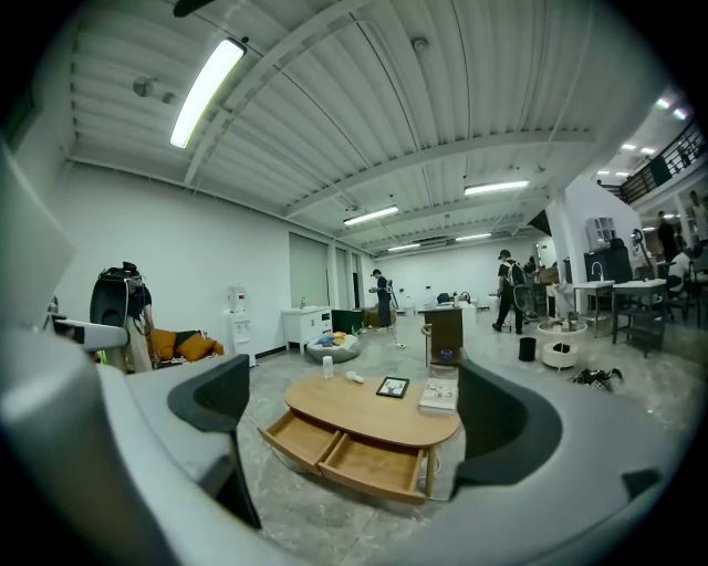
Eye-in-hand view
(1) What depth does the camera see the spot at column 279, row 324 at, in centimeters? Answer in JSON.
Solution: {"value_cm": 303.6}
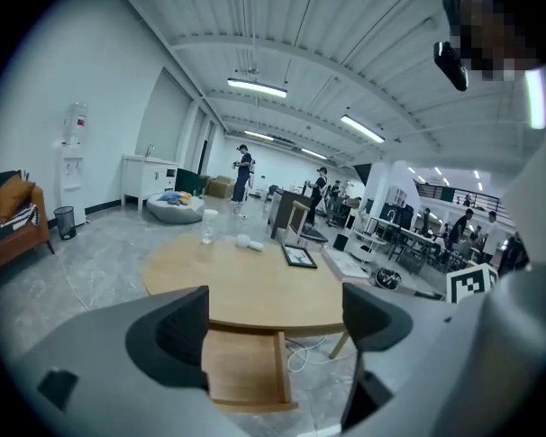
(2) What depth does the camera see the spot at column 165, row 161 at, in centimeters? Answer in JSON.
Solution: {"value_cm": 193.5}
